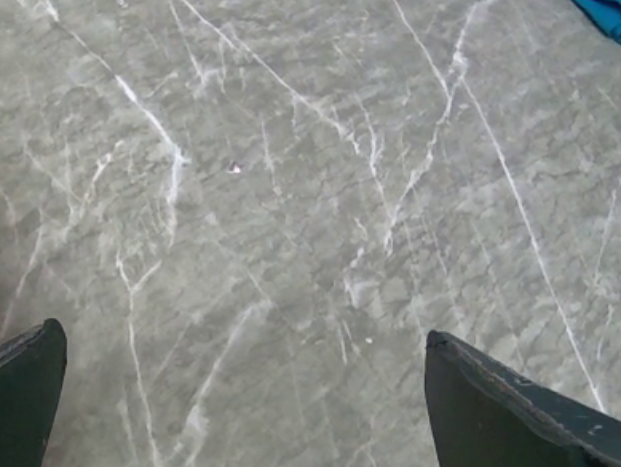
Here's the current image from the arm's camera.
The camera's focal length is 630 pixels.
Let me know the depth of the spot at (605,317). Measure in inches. 17.4 inches
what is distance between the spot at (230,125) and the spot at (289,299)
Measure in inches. 6.0 inches
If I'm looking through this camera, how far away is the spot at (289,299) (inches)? 16.2 inches
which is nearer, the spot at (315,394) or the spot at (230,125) the spot at (315,394)
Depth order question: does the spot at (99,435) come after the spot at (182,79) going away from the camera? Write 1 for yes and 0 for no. 0
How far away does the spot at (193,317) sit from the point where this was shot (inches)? 15.5 inches
